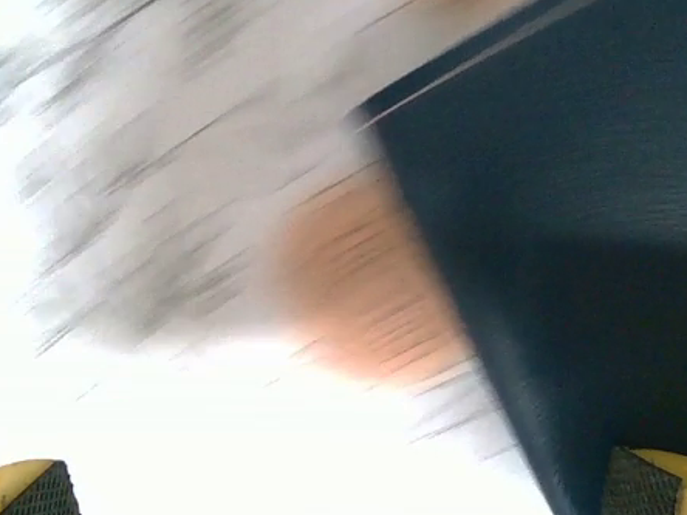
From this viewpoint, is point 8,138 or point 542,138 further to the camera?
point 8,138

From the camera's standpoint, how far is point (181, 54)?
0.353 ft

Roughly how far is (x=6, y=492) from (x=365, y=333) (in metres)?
0.060

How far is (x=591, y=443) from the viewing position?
0.103 metres

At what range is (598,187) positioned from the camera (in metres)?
0.096

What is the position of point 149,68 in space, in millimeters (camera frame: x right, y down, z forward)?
(-35, -34, 109)

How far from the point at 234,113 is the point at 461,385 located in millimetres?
63

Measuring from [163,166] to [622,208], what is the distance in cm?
8.0

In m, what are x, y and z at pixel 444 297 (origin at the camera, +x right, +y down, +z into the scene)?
(0.018, 0.007, 0.105)

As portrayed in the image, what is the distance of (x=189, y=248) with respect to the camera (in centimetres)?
11.4

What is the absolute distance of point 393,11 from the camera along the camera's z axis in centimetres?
9.9

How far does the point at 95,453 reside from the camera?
0.126 meters

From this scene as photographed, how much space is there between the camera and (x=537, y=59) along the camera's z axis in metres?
0.095

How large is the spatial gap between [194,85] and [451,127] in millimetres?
46

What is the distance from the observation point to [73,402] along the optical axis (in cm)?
12.5

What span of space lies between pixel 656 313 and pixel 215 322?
77mm

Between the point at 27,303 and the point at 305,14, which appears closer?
the point at 305,14

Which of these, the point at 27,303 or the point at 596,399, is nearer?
the point at 596,399

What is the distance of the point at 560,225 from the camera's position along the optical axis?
9.8 centimetres

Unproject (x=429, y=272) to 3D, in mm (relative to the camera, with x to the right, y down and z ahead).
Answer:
(15, 3, 105)
